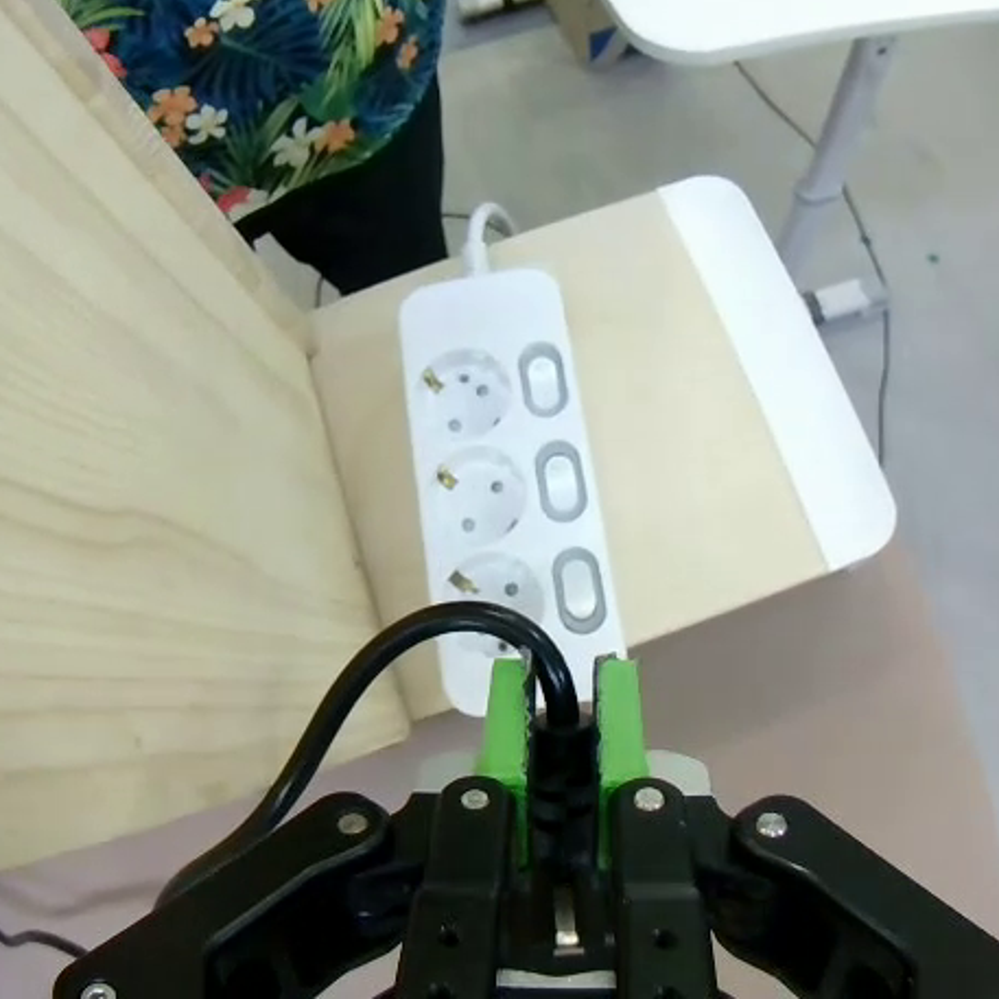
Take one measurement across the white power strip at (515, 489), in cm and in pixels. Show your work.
Actual size ≈ 7.0 cm
Endpoints: (419, 506), (594, 476)
Size in the image = √((594 - 419)² + (506 - 476)²) = 178 px
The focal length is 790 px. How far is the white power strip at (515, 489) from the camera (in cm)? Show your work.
Distance from the camera = focal length · actual size / size in the image = 790 · 7.0 / 178 = 31.1 cm
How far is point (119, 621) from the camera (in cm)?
13.6
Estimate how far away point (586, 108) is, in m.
1.54
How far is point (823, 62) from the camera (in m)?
1.52
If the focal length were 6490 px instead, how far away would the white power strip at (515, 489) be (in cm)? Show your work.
Distance from the camera = focal length · actual size / size in the image = 6490 · 7.0 / 178 = 255.2 cm
